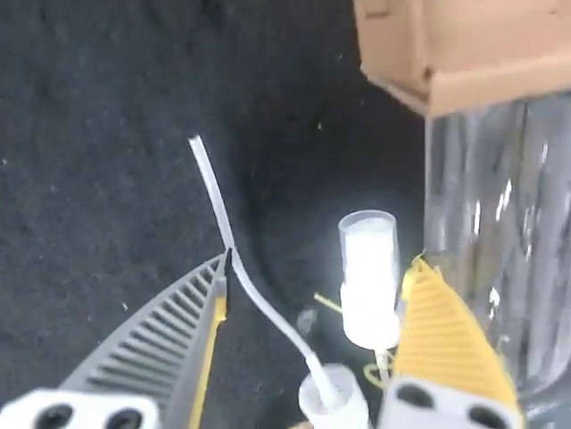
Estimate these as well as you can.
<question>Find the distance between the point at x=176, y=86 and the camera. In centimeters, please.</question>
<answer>12.0</answer>
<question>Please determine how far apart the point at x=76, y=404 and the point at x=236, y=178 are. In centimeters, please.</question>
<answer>7.7</answer>
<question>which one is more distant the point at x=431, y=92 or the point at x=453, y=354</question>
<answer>point at x=453, y=354</answer>
